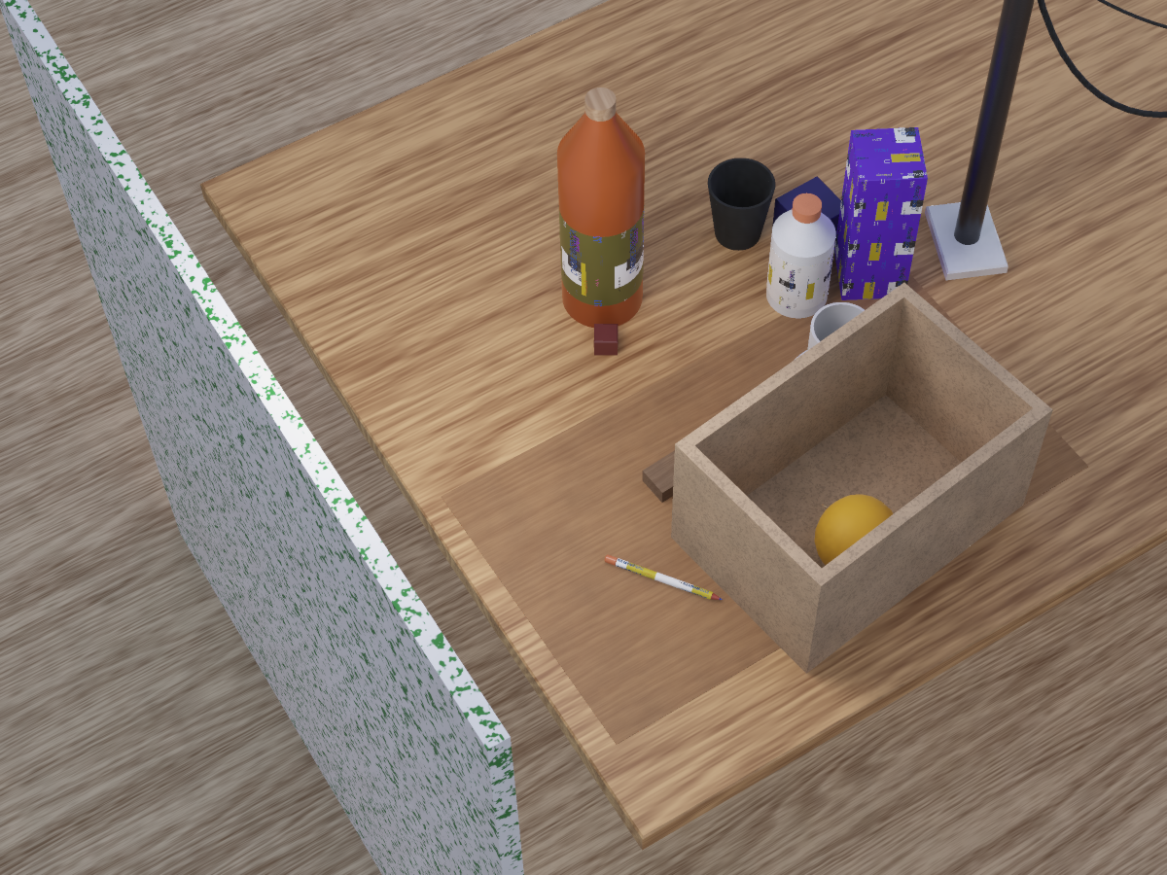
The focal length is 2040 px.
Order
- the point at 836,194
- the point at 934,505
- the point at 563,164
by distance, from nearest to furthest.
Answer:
the point at 934,505
the point at 563,164
the point at 836,194

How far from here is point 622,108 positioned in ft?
7.840

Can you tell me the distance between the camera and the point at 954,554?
6.676 feet

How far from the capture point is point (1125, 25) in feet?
8.049

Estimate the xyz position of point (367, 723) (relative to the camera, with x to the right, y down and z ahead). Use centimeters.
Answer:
(-21.6, 28.6, 204.3)

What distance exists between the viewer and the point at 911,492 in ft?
6.837

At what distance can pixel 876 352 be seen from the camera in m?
2.060

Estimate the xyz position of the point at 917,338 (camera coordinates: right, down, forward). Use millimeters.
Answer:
(333, -98, 2037)

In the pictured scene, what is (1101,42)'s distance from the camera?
96.00 inches

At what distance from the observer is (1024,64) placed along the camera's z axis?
2.420 meters

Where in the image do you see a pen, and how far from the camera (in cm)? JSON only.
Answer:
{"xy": [661, 577], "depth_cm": 202.7}

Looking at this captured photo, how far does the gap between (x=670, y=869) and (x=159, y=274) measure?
3.552 ft

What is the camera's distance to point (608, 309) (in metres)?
2.183

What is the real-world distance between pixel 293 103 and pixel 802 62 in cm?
113.4

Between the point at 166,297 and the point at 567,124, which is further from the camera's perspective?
the point at 567,124

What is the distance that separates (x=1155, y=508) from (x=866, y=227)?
1.350 ft

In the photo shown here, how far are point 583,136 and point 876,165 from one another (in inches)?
12.10

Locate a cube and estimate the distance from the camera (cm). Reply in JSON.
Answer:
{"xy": [606, 339], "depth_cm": 217.1}

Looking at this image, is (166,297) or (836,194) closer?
(166,297)
